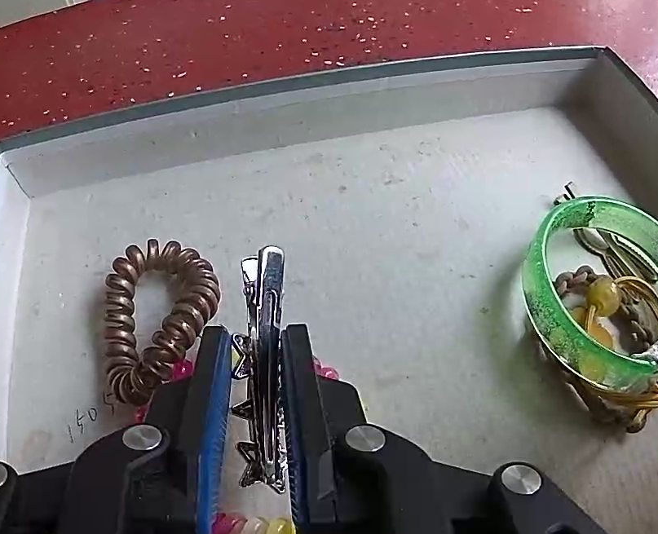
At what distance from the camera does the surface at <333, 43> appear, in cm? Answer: Approximately 26.0 cm.
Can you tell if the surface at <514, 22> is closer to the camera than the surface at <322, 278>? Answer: No
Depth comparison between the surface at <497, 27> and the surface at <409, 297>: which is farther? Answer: the surface at <497, 27>
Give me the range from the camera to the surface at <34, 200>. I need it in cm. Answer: It's roughly 19.3 cm from the lens.
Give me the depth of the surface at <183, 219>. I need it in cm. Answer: It's about 18.8 cm away.
